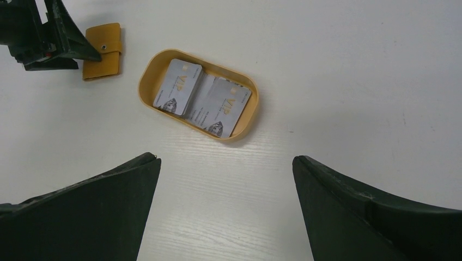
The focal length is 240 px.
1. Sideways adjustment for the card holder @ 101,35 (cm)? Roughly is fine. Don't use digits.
left: twenty-four centimetres
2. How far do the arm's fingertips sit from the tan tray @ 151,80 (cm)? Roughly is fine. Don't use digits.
twenty-eight centimetres
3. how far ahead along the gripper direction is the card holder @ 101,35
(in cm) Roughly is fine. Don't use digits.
thirty-three centimetres
